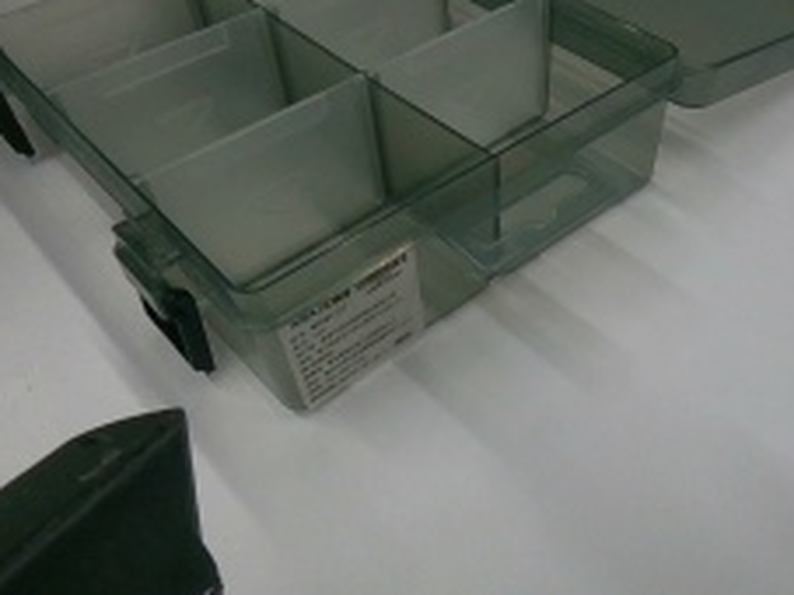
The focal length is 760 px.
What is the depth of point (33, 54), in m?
0.221
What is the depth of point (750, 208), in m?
0.218
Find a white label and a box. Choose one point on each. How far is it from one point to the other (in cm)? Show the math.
White label: at (365, 320), depth ≈ 16.9 cm
Box: at (351, 134), depth ≈ 19.5 cm
Gap in the image plane ≈ 5.1 cm
Depth gap = 19.5 - 16.9 = 2.6 cm
Total distance = √(gap in the image plane² + depth gap²) = √(5.1² + 2.6²) = 5.7 cm
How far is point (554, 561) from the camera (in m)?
0.154
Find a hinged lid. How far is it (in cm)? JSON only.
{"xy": [753, 22], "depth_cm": 28.0}
